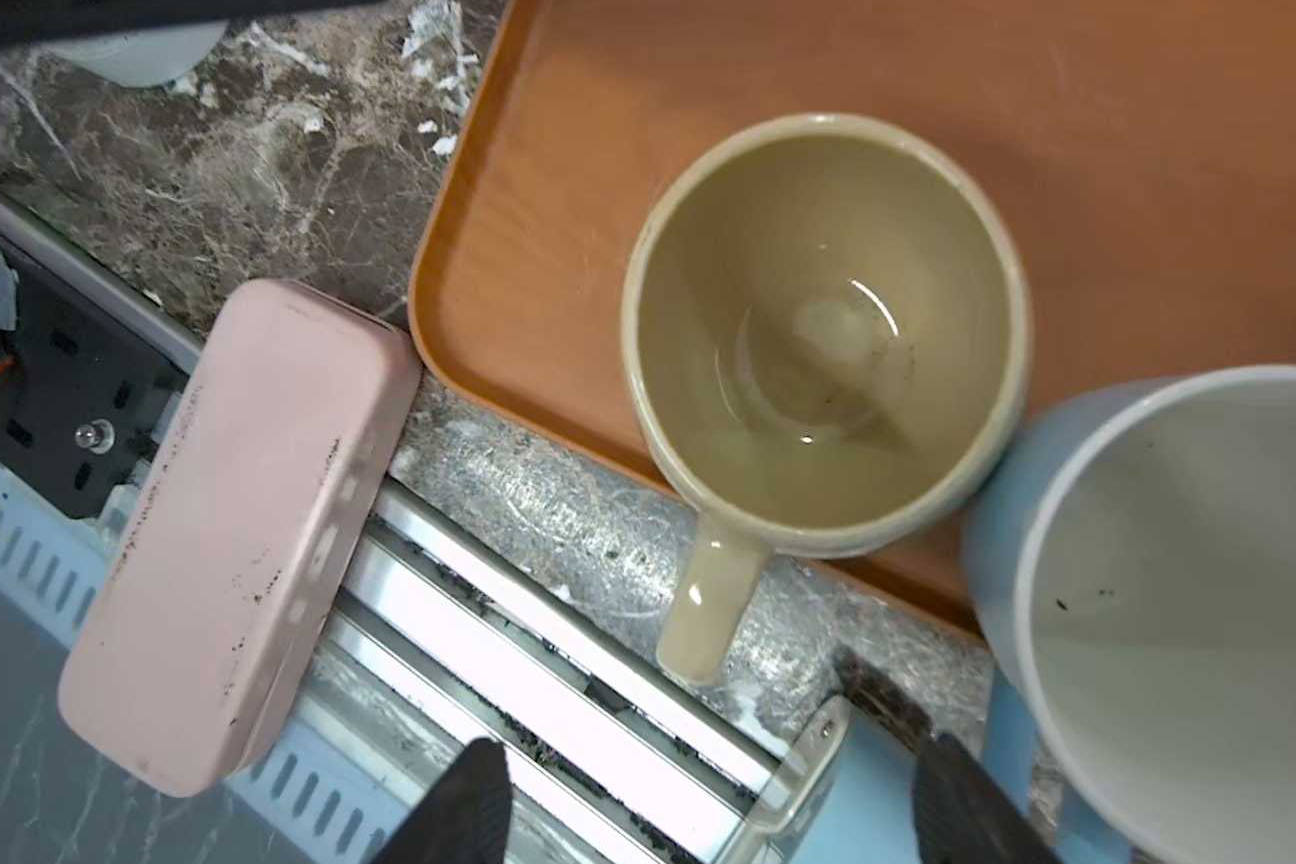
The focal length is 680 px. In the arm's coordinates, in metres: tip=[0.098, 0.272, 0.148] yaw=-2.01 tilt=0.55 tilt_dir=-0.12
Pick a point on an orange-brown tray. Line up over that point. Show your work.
Orange-brown tray: at (1235, 104)
Where the gripper would land: (775, 567)
Offset right in the image ≈ 0.144 m
Offset up in the image ≈ 0.138 m
Image right, in the arm's axes = (cos(yaw), sin(yaw)) = (cos(-2.01), sin(-2.01)) = (-0.425, -0.905)
Image up, in the arm's axes = (-sin(yaw), cos(yaw)) = (0.905, -0.425)
Move = offset right × image right + offset up × image up = 0.144 × (-0.425, -0.905) + 0.138 × (0.905, -0.425) = (0.064, -0.189) m
Target = tip + move = (0.098, 0.272) + (0.064, -0.189) = (0.162, 0.083) m
Length of the move = √(0.064² + (-0.189)²) = 0.200 m
Lined up already (within 0.02 m)? 0.200 ≥ 0.02, so no
